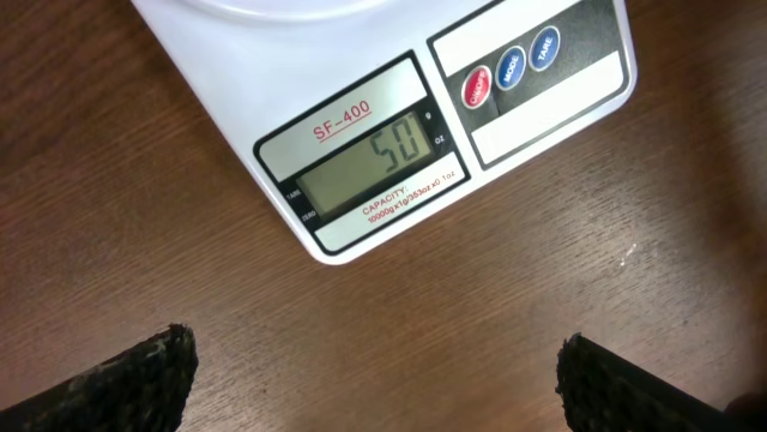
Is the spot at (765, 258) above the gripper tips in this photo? yes
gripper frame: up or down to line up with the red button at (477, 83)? up
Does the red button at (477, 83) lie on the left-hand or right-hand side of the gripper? right
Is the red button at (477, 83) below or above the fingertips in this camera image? above
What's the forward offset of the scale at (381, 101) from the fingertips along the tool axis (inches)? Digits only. 3.0
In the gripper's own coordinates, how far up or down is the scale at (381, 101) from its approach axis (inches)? up by 1.9
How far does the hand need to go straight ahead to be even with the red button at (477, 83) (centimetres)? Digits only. 8.3
